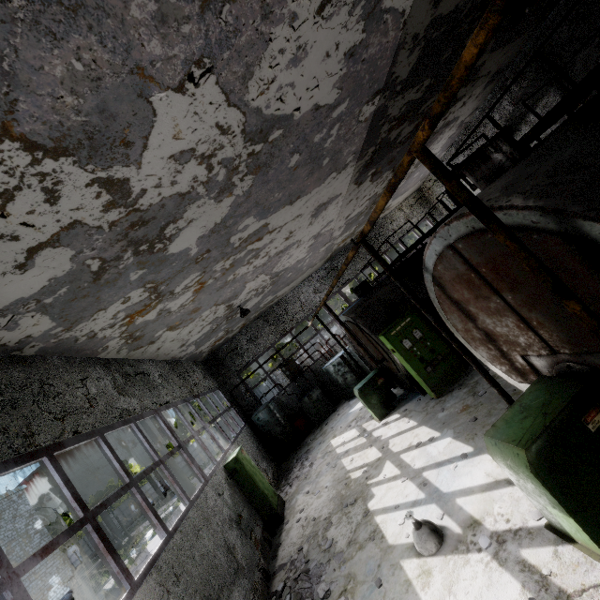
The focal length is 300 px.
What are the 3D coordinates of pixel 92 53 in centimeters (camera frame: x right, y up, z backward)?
(-187, 222, -270)

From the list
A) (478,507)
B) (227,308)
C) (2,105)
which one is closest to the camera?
(2,105)

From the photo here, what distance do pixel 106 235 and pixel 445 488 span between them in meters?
7.31

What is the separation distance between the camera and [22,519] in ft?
89.7

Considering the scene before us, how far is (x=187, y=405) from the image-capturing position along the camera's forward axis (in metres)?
11.0

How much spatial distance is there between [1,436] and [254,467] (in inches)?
317

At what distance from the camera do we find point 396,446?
8.28 meters

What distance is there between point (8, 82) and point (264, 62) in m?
2.83

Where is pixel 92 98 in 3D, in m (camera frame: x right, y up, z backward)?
(-2.07, 2.00, -2.98)

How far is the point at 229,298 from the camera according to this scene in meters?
11.3

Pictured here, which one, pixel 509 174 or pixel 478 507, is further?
pixel 478 507

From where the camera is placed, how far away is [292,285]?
17719mm

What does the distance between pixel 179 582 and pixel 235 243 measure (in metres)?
6.81

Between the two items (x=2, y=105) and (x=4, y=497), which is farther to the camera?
(x=4, y=497)

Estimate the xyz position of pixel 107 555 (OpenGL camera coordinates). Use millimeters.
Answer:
(-2754, -3652, -4289)

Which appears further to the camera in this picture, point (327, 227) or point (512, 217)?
point (327, 227)

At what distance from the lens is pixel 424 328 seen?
9.28m

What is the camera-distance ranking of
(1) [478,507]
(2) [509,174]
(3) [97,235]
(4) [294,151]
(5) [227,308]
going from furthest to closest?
1. (5) [227,308]
2. (4) [294,151]
3. (1) [478,507]
4. (3) [97,235]
5. (2) [509,174]

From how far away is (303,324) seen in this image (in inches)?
2163

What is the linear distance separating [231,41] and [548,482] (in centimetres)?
600

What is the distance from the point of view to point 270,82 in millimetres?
4359

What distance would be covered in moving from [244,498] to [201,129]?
393 inches

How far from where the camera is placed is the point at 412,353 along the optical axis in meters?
9.10
